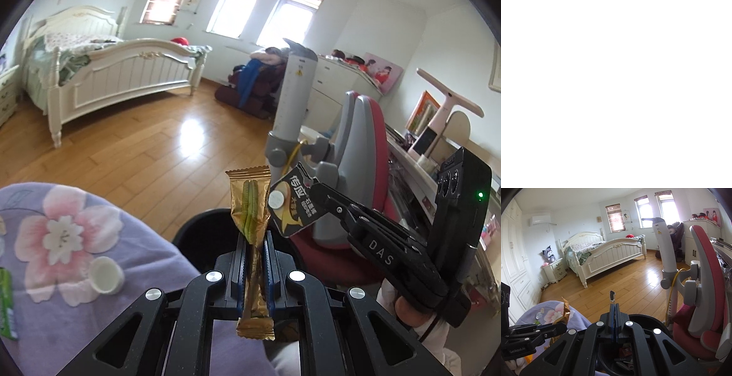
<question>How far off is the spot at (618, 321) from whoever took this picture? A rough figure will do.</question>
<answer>86 mm.</answer>
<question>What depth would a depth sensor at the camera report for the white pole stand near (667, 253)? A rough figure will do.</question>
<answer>331 mm.</answer>
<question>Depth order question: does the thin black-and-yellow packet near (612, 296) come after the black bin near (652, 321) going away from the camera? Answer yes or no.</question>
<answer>No.</answer>
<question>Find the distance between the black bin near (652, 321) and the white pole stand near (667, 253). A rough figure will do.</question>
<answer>301 mm.</answer>
